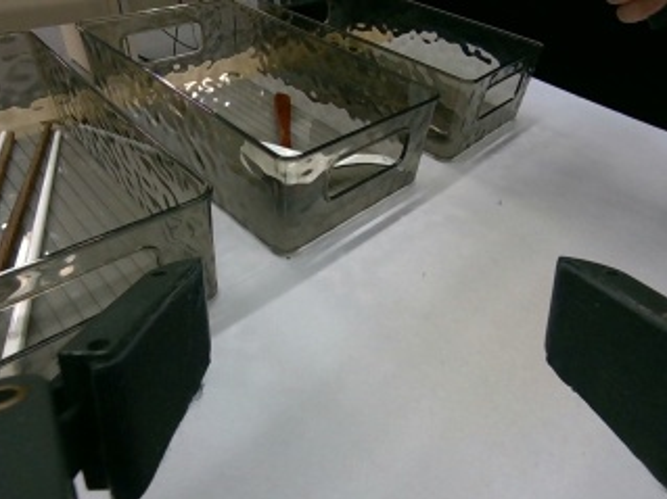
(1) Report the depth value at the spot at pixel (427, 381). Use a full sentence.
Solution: Looking through the camera, the spot at pixel (427, 381) is about 246 millimeters away.
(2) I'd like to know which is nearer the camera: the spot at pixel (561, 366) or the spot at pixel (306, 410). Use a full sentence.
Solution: Of the spot at pixel (561, 366) and the spot at pixel (306, 410), the lower depth value goes to the spot at pixel (561, 366).
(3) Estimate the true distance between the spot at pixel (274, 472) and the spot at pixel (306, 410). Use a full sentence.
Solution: The actual distance between the spot at pixel (274, 472) and the spot at pixel (306, 410) is close to 33 millimeters.
